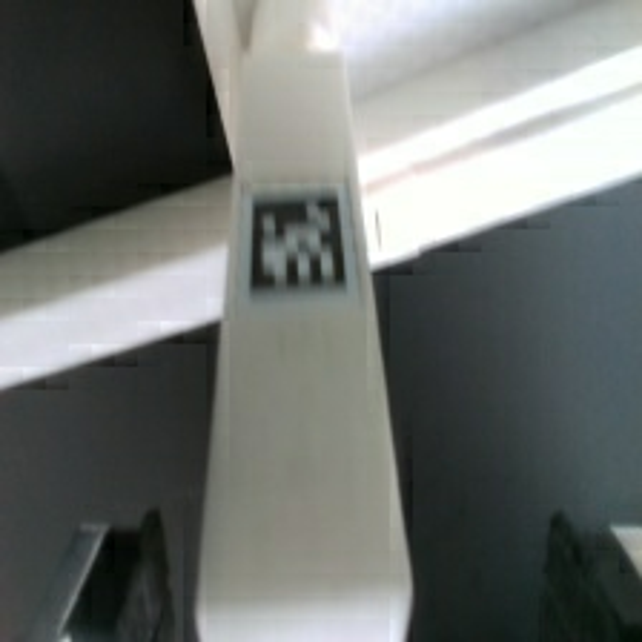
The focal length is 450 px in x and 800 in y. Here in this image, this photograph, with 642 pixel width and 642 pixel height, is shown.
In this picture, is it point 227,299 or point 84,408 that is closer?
point 227,299

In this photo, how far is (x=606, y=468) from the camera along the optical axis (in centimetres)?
30.2

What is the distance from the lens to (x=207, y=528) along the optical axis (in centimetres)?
7.1

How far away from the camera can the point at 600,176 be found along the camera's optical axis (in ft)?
0.580

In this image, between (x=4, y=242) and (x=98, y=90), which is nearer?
(x=98, y=90)

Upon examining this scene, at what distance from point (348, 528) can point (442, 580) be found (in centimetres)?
29.9

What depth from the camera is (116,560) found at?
0.076 meters

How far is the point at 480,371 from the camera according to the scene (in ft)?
0.852

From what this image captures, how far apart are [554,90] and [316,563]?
5.77 inches

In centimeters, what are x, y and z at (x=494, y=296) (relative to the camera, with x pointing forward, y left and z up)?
(23.9, -8.9, 0.6)

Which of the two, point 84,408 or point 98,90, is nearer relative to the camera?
point 98,90

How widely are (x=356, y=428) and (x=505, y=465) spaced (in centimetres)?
24.7

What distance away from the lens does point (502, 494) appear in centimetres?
30.6

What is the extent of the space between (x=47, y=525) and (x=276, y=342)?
0.275 m

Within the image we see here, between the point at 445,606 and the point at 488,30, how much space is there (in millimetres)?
263

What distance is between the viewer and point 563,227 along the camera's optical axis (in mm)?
226

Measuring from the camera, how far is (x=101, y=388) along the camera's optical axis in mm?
251

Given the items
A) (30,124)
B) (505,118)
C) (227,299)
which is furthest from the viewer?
(30,124)

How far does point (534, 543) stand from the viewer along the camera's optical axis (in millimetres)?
332

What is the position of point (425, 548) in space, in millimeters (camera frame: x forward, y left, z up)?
(325, -72, -94)

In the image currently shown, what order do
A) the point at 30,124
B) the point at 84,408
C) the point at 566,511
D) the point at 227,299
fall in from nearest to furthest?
the point at 227,299 → the point at 30,124 → the point at 84,408 → the point at 566,511

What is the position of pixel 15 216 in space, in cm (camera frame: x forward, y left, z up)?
(20.5, 14.0, 2.5)

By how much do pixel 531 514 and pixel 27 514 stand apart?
0.334m
